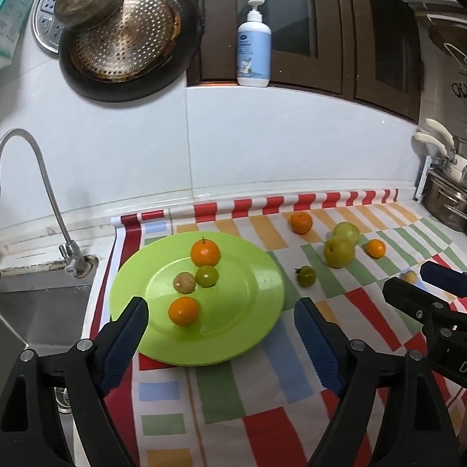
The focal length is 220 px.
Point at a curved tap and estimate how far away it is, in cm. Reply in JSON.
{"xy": [42, 167], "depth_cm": 22.4}
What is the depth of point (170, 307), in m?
0.232
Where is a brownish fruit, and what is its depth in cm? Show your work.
Pixel: (184, 283)
Edges: (176, 275), (193, 291)
Size in the image = sqrt((193 - 176)^2 + (291 - 275)^2) = 23 px
Physical size ≈ 2.9 cm
Distance from the camera = focal length * physical size / size in the image = 220 * 2.9 / 23 = 27.7 cm
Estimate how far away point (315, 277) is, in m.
0.281
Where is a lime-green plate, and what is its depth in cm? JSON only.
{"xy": [253, 303], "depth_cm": 26.0}
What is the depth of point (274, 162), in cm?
40.9
